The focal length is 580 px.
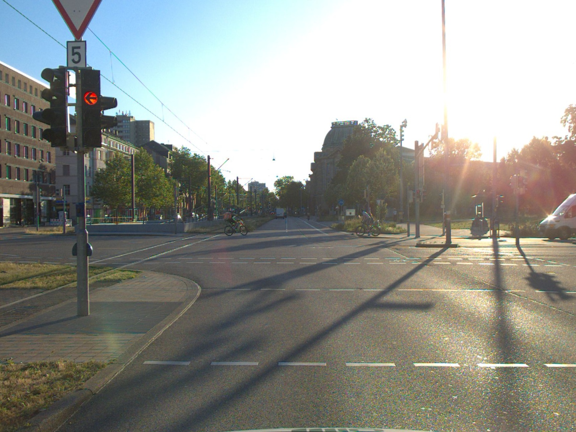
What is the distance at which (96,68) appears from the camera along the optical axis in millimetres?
8394

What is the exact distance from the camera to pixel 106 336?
7.19m

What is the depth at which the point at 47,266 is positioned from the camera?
17.2 meters

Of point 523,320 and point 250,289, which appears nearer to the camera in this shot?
point 523,320

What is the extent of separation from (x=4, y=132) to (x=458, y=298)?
7953 cm

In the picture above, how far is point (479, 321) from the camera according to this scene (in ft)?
27.4

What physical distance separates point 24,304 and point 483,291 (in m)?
8.64

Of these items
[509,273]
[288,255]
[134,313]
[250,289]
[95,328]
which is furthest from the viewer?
[288,255]

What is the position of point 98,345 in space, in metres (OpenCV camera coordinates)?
(-2.17, 1.42, 6.76)

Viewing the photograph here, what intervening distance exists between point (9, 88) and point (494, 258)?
3038 inches

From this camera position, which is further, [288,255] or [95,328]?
[288,255]

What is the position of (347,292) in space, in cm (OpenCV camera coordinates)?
(117, 144, 1139)

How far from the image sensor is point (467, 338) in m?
7.16

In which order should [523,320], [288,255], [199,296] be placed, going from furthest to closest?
1. [288,255]
2. [199,296]
3. [523,320]

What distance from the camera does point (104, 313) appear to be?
29.4ft

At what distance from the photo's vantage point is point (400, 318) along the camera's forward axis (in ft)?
27.9

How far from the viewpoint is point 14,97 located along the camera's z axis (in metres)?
81.0

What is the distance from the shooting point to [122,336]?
285 inches

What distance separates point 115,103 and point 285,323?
13.0 ft

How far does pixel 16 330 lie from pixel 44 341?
37.4 inches

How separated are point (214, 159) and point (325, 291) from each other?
5068 centimetres

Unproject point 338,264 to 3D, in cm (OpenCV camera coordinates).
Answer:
(152, 140, 1757)

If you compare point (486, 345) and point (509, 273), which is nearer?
point (486, 345)
